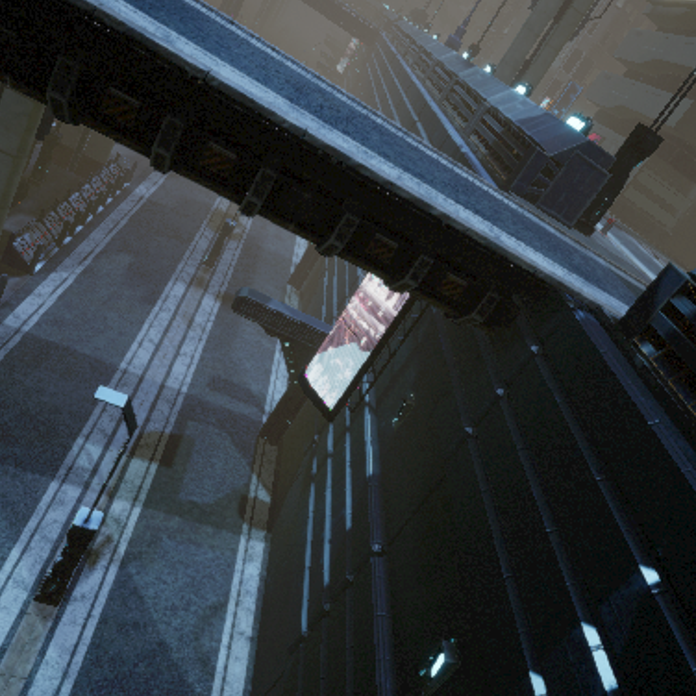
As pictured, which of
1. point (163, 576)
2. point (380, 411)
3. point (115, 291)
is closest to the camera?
point (380, 411)

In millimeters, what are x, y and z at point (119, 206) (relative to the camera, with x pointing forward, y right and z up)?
(29353, -10371, 6729)

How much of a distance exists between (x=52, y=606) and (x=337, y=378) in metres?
8.59

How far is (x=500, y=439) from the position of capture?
8936 millimetres

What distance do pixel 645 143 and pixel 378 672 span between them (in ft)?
42.3

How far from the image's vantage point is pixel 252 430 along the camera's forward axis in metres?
21.8

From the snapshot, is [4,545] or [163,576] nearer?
[4,545]

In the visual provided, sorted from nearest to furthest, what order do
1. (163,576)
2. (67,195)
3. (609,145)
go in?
(163,576)
(67,195)
(609,145)

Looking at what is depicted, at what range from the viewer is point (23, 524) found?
15.5 meters

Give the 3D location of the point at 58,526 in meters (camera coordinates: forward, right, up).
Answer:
(15.86, -6.77, -4.22)

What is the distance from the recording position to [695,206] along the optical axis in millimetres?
28800

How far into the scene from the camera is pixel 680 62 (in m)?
28.3

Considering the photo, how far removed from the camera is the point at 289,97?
27.7 ft

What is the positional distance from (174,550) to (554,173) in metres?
13.7

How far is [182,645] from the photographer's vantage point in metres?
14.9

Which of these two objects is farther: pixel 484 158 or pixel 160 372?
pixel 160 372

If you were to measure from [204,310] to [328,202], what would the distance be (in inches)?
711

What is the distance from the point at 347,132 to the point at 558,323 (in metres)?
4.33

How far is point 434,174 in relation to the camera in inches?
386

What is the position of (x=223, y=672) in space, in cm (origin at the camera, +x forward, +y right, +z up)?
(1484, -272, -746)

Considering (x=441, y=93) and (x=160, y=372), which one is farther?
(x=441, y=93)

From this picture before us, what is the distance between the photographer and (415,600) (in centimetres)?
975

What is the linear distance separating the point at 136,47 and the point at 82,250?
1915 centimetres
